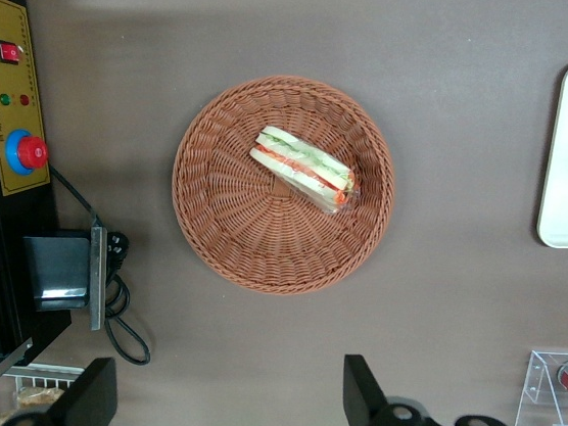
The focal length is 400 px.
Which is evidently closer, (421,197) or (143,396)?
(421,197)

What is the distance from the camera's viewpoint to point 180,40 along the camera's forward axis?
0.529 m

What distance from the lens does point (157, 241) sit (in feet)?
1.964

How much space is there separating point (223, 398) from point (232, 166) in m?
0.395

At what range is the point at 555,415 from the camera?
0.656 m

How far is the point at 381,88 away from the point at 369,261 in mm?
250

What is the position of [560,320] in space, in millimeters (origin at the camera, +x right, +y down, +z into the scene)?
(433, 168, 615)

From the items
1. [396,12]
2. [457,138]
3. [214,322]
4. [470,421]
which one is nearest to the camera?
[470,421]

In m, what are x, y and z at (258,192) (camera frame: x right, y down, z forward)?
(-0.035, -0.029, 0.562)

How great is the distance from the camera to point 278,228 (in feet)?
1.884

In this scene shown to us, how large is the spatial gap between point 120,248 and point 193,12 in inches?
13.45

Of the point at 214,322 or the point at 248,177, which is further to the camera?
the point at 214,322

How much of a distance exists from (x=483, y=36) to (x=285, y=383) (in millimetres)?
594

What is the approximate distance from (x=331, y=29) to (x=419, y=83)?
0.139m

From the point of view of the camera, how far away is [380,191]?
0.527 m

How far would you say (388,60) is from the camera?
52.9 cm

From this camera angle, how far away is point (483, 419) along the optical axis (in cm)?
10.1

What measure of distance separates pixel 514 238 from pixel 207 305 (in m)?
0.476

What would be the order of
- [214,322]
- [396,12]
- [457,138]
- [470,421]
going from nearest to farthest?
[470,421]
[396,12]
[457,138]
[214,322]

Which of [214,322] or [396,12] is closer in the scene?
[396,12]

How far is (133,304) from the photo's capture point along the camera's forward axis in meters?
0.626

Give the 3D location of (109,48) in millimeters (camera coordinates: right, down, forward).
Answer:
(-236, -223, 534)

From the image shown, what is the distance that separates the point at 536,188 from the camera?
22.29 inches
